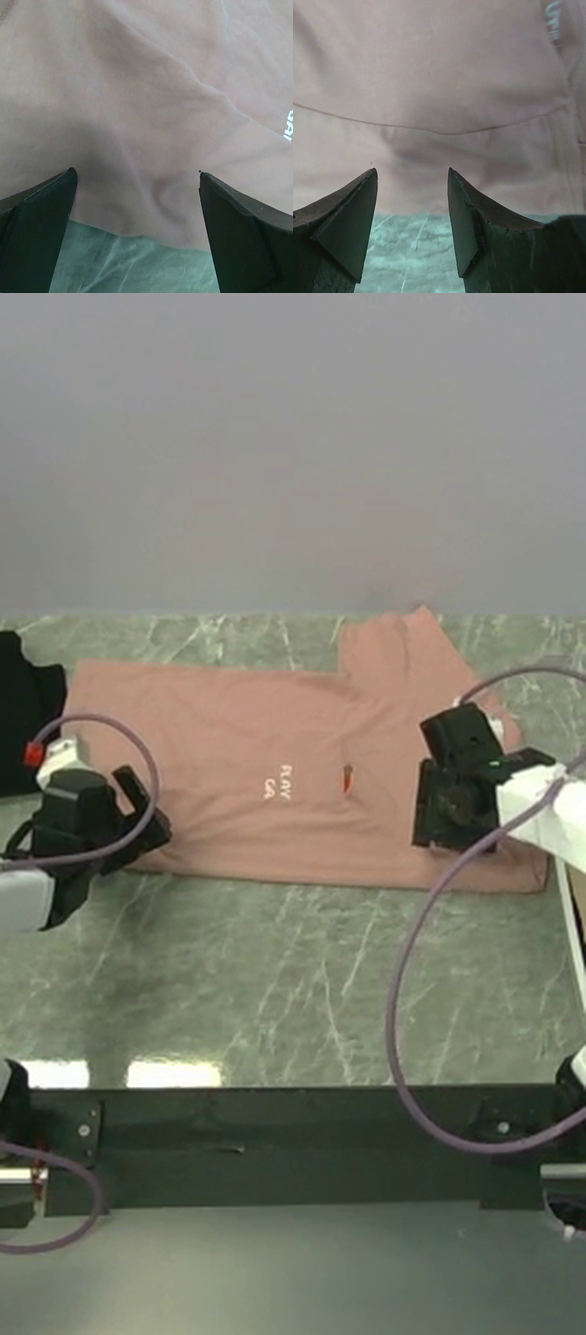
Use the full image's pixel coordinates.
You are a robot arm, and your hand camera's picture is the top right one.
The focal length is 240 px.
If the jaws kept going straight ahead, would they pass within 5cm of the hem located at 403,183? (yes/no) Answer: Yes.
